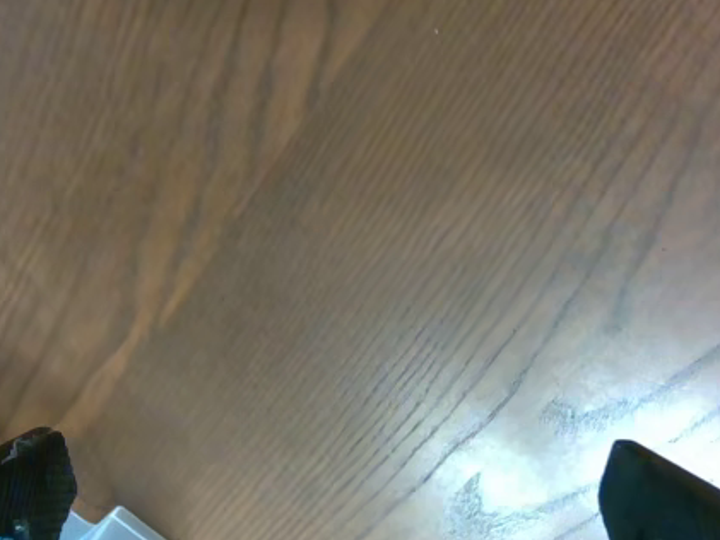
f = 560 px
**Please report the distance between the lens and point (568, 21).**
About 9.6 in from the camera.

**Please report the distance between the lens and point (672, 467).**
About 3.2 in from the camera.

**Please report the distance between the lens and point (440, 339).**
About 11.0 in from the camera.

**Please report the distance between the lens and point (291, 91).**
About 10.4 in from the camera.

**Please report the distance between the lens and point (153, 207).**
About 11.3 in from the camera.

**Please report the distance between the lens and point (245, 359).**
About 11.8 in from the camera.

